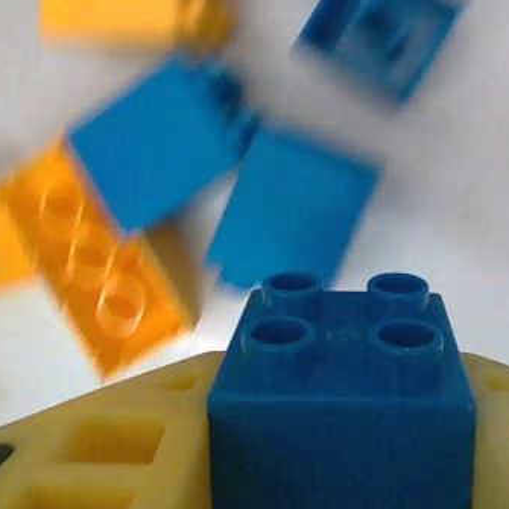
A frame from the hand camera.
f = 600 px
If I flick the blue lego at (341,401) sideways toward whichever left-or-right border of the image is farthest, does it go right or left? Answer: left
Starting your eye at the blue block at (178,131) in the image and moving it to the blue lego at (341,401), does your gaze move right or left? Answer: right
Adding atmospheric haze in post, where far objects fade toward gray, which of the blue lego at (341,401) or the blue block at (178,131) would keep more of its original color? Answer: the blue lego
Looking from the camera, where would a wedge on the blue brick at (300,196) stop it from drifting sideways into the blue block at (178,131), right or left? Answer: left
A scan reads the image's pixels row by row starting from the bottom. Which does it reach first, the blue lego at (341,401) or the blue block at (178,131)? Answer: the blue lego
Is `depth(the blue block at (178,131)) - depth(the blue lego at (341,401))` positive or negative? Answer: positive
